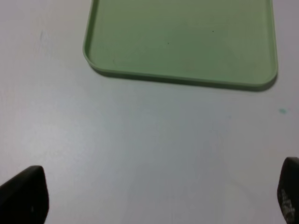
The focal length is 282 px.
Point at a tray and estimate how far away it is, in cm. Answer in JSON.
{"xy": [181, 79], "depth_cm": 37.1}
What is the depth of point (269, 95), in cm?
37.9
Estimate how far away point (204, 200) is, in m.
0.326
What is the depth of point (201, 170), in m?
0.339
